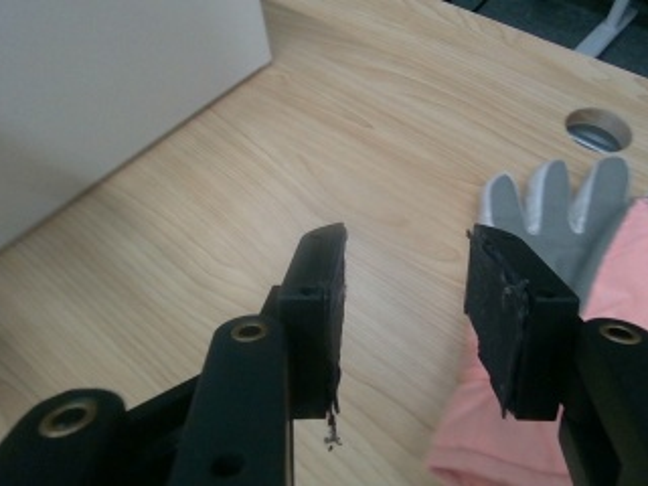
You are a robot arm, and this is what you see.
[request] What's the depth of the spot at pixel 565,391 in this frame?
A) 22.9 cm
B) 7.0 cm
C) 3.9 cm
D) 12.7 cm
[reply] B) 7.0 cm
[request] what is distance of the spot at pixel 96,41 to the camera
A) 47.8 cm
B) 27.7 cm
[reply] B) 27.7 cm
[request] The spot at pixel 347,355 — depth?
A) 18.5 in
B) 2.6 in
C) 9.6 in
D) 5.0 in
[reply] C) 9.6 in
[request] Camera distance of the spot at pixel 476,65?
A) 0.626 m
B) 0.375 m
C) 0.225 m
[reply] B) 0.375 m
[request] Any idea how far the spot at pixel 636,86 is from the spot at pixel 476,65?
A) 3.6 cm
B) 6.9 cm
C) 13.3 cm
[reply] C) 13.3 cm
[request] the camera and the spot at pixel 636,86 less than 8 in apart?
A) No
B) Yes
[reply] A) No
